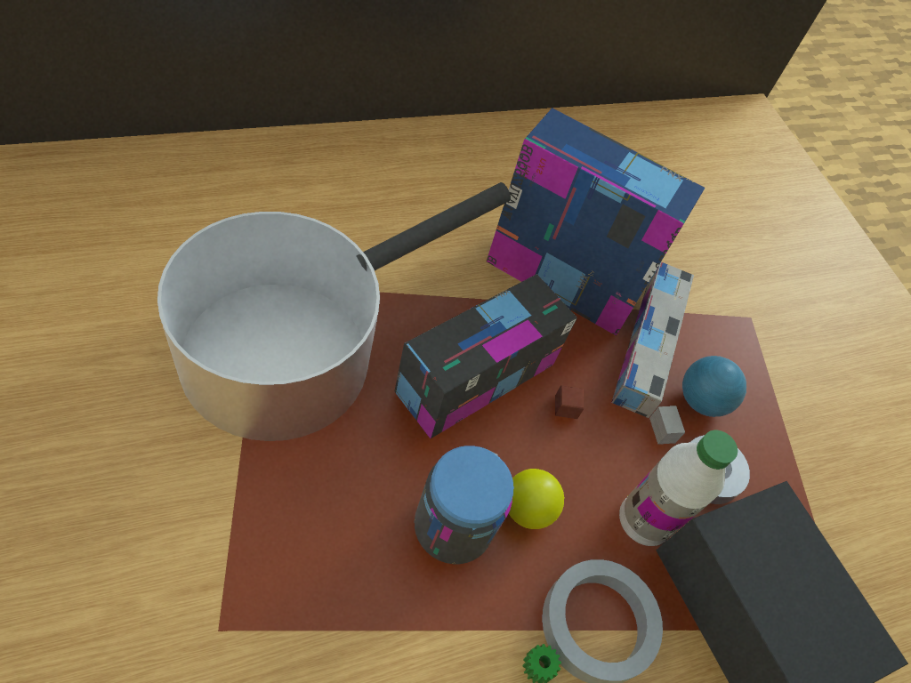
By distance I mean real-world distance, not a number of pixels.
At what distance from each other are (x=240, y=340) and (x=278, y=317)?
4.8cm

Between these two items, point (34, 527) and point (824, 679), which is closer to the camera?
point (824, 679)

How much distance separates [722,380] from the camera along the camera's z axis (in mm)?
803

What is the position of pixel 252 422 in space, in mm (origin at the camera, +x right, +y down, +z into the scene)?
(-190, 76, 716)

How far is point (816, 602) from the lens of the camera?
65.8 cm

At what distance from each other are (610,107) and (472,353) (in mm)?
578

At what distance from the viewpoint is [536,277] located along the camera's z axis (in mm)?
800

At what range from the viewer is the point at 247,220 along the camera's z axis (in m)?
0.760

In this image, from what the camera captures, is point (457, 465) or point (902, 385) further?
point (902, 385)

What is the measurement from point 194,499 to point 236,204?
0.370 meters

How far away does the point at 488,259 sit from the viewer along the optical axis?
0.918m

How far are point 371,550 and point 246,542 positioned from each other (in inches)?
4.44

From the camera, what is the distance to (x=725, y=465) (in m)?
0.631

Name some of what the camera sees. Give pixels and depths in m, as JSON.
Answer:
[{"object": "pot", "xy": [282, 316], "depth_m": 0.828}, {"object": "box", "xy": [589, 218], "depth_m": 0.792}]

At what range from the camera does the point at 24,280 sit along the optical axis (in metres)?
0.805

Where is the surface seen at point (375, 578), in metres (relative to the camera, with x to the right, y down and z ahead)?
(-0.072, 0.215, 0.693)

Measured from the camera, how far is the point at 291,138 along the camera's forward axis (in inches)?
38.84

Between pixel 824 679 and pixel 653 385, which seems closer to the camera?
pixel 824 679
